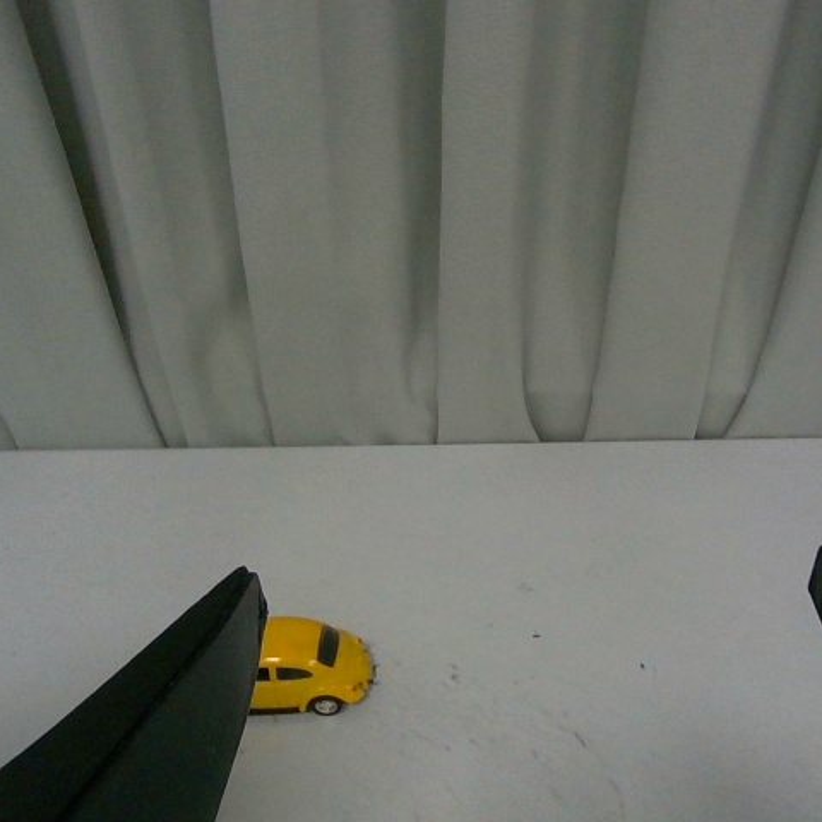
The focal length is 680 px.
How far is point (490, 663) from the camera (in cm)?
40.5
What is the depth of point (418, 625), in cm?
43.1
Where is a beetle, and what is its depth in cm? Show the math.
Position in the image: (312, 665)
Endpoints: (311, 712), (318, 620)
Apparent span = sqrt((318 - 311)**2 + (712 - 620)**2) = 92 px
Physical span ~ 5.1 cm
Distance = focal length * physical span / apparent span = 680 * 5.1 / 92 = 37.7 cm
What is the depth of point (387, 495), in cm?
54.6
